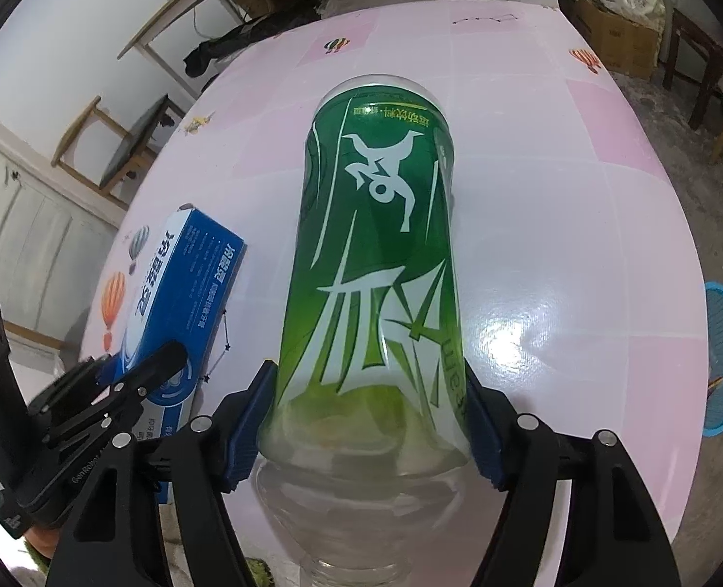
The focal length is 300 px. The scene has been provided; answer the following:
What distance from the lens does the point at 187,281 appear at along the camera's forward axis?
15.7 cm

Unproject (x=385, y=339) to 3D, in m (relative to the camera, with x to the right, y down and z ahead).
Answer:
(0.006, 0.012, 0.075)

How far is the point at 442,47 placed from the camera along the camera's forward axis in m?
0.209

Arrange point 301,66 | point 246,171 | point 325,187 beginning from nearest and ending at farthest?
point 325,187
point 246,171
point 301,66

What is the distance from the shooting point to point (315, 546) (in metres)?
0.072

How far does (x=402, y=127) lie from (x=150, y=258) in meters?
0.276

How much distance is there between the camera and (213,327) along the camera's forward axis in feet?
0.572

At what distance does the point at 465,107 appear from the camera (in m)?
0.171

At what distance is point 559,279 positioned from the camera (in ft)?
0.384

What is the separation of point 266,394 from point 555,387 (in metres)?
0.115

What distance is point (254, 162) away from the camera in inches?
9.06

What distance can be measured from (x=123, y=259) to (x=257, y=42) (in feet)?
1.749

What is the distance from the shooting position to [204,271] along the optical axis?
0.545 feet

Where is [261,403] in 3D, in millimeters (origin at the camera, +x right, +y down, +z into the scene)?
(-32, 36, 89)

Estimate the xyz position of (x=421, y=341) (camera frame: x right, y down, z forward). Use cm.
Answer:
(1.6, 1.3, 7.7)

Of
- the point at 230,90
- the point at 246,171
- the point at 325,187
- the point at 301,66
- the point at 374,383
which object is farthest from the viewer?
the point at 230,90

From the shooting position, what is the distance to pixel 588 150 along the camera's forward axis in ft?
0.422

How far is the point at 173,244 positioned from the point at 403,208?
0.456 ft

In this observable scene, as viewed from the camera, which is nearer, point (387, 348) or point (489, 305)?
point (387, 348)

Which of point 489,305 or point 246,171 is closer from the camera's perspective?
point 489,305

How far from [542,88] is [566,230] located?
131 mm

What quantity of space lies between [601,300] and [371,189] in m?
0.115

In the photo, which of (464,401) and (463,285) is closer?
(464,401)
